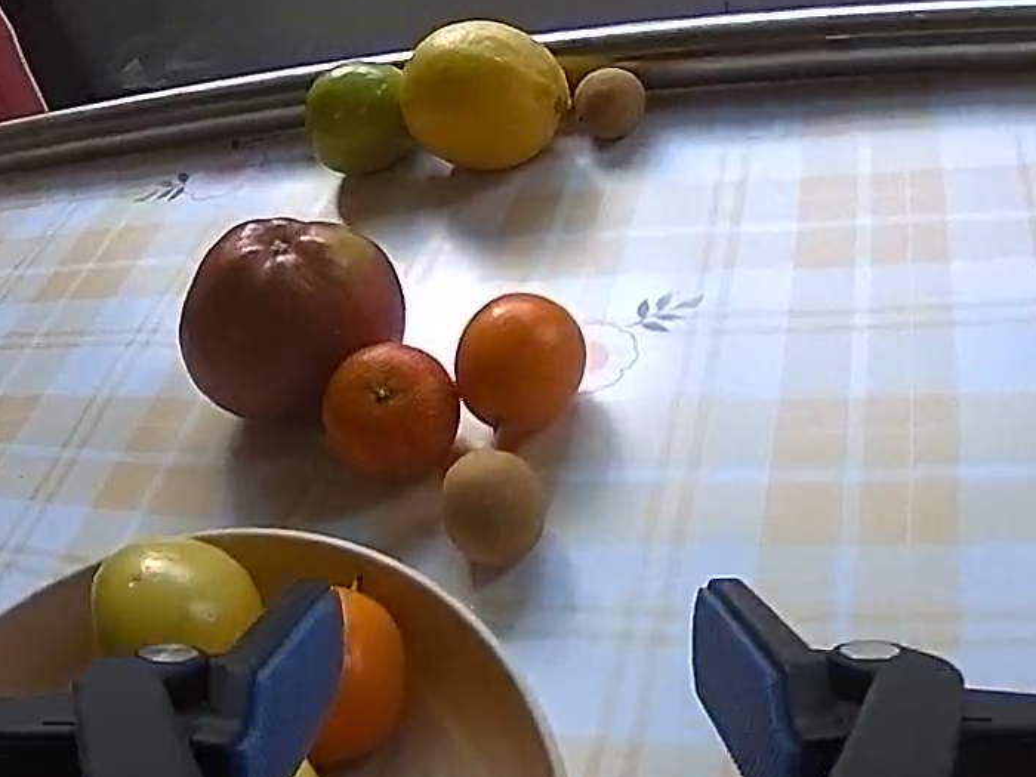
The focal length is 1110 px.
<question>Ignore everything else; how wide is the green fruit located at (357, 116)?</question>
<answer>40 mm</answer>
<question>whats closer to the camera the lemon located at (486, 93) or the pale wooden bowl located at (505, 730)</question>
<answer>The pale wooden bowl</answer>
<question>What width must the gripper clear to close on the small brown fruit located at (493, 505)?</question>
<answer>28 mm</answer>
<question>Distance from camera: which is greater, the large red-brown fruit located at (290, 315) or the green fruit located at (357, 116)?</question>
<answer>The green fruit</answer>
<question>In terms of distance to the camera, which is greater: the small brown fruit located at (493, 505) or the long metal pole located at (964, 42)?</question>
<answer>The long metal pole</answer>
